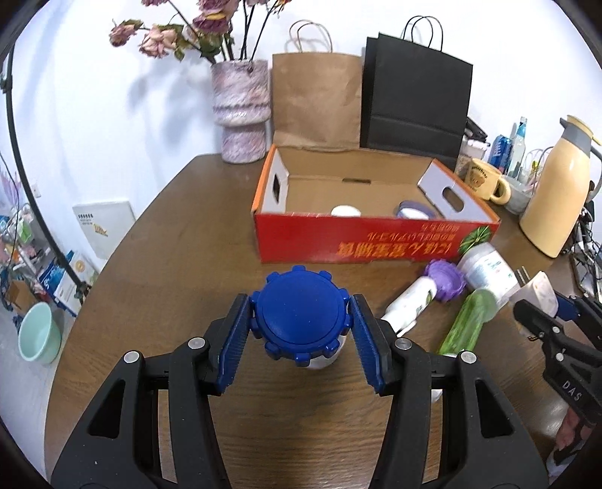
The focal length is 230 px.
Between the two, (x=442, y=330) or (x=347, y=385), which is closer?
(x=347, y=385)

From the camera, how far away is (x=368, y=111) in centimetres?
43.5

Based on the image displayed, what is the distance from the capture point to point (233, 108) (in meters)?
0.405

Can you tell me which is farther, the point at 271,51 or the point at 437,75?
the point at 271,51

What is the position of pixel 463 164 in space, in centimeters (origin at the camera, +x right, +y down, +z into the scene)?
(43.9, -19.6, 48.3)

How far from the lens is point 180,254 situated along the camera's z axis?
0.891 feet

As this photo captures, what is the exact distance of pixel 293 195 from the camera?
38.5cm

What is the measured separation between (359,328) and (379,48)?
50.8 cm

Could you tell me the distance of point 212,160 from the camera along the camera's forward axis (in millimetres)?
527

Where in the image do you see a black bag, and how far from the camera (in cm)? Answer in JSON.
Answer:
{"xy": [418, 101], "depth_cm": 39.5}

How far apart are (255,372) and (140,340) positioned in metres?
0.123

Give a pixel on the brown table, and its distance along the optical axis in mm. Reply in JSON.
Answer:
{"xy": [158, 263], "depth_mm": 258}

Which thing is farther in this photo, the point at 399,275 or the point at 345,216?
the point at 399,275

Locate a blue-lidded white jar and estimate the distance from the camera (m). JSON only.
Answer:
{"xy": [301, 331], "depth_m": 0.101}

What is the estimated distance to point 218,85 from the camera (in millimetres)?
378

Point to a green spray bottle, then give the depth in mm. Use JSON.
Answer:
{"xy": [467, 323], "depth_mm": 167}

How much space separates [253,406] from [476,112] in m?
0.836

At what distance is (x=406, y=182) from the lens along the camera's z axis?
439 mm

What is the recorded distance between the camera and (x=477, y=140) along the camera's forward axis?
1.401ft

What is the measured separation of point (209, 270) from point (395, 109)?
0.470 metres

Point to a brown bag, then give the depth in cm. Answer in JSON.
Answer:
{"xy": [316, 98], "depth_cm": 44.7}

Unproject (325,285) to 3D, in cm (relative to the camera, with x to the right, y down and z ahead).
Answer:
(1.3, 2.4, 11.7)

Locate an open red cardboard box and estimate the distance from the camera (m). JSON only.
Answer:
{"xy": [376, 245], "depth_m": 0.248}
